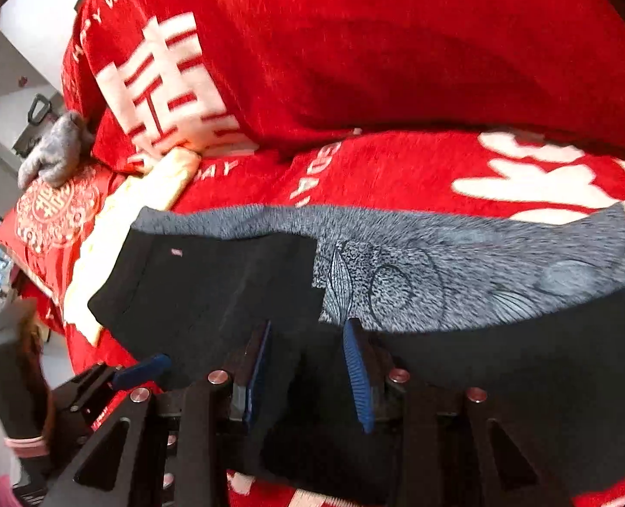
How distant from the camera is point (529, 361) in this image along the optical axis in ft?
0.29

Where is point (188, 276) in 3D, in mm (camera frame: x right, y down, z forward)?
(-129, 23, 258)

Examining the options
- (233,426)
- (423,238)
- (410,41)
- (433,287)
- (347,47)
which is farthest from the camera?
(347,47)

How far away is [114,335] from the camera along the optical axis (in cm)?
26.4

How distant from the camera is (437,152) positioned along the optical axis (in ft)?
0.80

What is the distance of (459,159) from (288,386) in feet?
0.82

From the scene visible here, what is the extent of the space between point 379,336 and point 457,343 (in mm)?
41

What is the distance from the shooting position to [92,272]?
15.83 inches

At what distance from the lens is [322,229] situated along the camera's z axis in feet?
0.64

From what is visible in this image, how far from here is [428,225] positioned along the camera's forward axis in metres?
0.16

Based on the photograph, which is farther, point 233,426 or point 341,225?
point 341,225

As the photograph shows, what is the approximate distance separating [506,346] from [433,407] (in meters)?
0.07

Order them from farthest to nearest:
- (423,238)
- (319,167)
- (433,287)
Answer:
1. (319,167)
2. (423,238)
3. (433,287)

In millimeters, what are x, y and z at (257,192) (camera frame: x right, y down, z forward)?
(-76, -84, 357)

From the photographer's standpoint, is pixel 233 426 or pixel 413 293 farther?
pixel 413 293

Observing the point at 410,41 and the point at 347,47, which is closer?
the point at 410,41

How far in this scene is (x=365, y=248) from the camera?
161mm

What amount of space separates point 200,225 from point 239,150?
22.7cm

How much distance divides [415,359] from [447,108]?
26.5 centimetres

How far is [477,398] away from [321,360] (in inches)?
3.61

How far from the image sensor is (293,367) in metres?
0.14

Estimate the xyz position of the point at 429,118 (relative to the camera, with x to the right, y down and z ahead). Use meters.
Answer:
(0.136, -0.158, 0.262)

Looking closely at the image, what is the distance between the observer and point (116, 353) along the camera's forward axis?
275 mm
